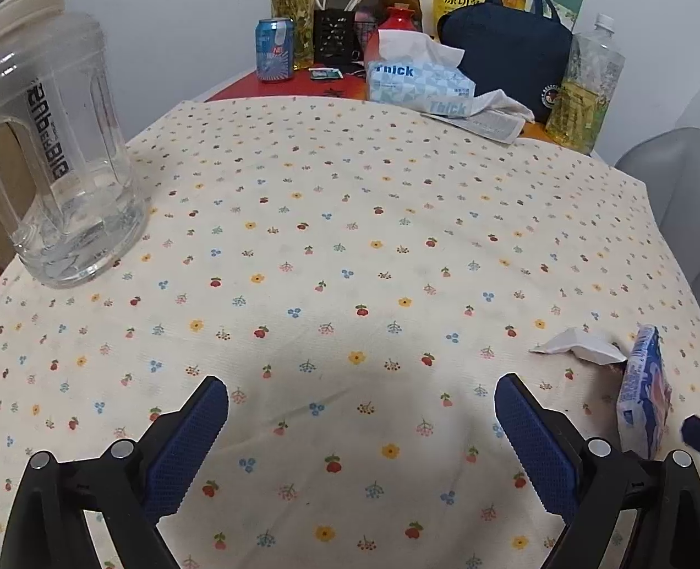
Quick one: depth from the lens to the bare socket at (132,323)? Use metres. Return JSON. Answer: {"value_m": null}
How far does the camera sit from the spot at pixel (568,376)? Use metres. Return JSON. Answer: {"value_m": 0.162}
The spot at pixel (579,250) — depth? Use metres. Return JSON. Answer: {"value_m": 0.240}
